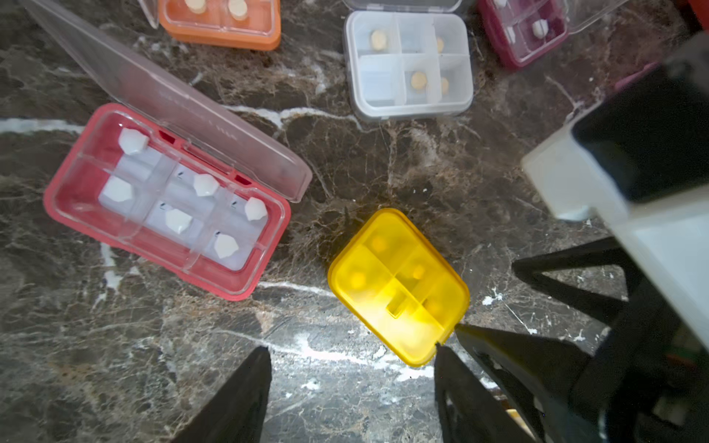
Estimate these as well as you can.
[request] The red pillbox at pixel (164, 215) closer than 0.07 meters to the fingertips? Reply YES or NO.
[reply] NO
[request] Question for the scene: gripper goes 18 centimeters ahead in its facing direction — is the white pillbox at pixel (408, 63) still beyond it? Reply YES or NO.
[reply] NO
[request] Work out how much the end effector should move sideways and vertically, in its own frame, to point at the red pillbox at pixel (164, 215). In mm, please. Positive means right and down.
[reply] [-113, -24]
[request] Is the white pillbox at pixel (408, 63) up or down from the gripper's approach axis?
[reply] up
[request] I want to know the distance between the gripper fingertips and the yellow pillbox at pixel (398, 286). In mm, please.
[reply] 84
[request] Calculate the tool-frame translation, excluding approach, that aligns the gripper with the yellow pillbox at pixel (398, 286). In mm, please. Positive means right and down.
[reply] [33, 27]
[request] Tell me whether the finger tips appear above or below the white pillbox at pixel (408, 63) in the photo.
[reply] below
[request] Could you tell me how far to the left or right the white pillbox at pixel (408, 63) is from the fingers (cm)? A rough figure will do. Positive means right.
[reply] 4
